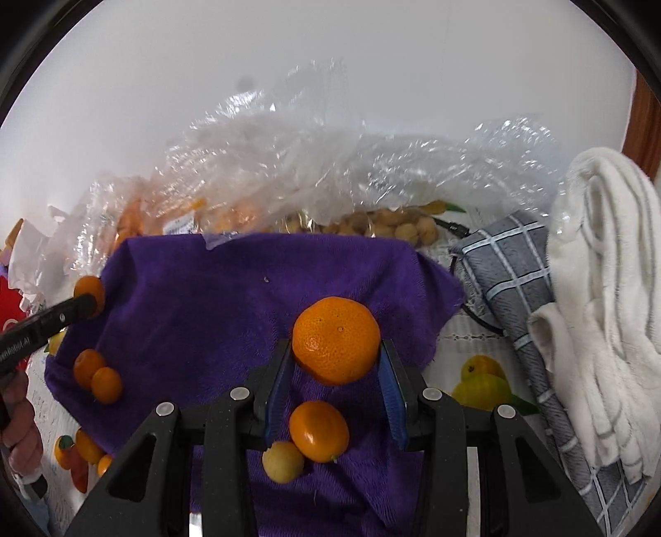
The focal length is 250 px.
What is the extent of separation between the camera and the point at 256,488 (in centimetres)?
11.0

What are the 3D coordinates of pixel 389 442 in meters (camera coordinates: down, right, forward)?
(0.089, 0.029, 0.117)

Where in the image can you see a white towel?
(599, 289)

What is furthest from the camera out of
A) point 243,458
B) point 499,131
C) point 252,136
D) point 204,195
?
point 204,195

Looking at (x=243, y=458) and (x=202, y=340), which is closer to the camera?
(x=243, y=458)

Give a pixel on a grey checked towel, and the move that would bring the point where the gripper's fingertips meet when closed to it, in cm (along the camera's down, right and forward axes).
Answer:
[517,298], offset (-2.4, 13.2, 2.3)

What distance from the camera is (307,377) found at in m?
0.157

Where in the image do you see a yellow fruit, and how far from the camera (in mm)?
(283,461), 108 mm

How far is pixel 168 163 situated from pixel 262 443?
330 millimetres

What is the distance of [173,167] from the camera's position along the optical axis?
0.793 feet

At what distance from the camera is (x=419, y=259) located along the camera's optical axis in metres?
0.187

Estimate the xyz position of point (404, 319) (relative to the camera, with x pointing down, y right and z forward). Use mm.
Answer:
(24, 44, 156)

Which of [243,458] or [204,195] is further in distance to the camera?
[204,195]

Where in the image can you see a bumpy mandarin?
[336, 346]

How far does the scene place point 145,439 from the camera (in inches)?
1.89

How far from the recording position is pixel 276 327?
0.596ft

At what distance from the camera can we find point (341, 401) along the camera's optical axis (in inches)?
5.60

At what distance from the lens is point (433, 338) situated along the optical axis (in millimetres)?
140

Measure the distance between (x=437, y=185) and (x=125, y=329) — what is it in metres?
0.307

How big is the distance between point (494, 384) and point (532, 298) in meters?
0.070

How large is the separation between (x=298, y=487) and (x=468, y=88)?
1.190ft
